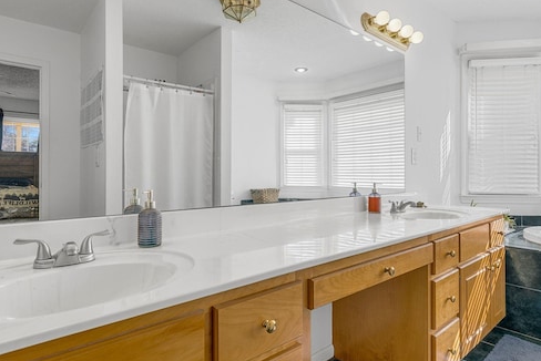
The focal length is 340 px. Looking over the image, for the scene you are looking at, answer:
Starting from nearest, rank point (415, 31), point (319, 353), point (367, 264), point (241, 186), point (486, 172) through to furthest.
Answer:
point (367, 264) → point (241, 186) → point (319, 353) → point (415, 31) → point (486, 172)

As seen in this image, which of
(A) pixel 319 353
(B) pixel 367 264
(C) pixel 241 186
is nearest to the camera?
(B) pixel 367 264

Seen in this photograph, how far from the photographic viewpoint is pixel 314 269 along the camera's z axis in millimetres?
1037

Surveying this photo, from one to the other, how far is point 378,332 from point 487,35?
9.00 ft

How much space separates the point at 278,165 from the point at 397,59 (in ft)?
4.34

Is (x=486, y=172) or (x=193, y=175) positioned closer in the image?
(x=193, y=175)

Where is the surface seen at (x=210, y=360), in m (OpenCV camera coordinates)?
(-0.14, 0.42, 0.79)

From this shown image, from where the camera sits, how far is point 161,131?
4.24 ft

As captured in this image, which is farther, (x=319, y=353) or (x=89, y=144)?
(x=319, y=353)

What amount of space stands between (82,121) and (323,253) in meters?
0.89

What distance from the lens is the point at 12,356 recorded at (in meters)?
0.54

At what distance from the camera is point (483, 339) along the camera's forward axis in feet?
7.24

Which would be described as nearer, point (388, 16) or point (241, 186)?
point (241, 186)

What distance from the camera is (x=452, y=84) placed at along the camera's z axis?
3000mm

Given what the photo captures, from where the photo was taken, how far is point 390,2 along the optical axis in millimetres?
2350

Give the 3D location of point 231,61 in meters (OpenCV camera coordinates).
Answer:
(-0.18, -0.53, 1.50)

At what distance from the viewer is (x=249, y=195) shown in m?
1.58

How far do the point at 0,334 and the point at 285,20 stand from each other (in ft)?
5.43

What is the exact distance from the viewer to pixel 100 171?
114 cm

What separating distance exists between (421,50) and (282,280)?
239 cm

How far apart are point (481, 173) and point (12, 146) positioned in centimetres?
334

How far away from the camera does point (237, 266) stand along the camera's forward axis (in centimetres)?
93

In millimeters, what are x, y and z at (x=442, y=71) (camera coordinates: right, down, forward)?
(1446, -919, 2866)
